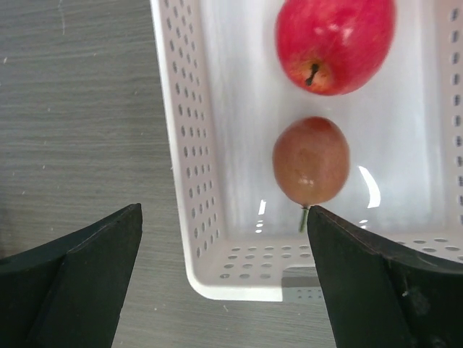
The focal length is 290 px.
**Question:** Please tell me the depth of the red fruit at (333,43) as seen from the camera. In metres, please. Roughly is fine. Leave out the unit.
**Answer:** 0.17

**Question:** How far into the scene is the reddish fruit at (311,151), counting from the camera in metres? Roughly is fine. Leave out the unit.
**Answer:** 0.20

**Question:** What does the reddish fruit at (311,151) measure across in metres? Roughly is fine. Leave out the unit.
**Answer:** 0.05

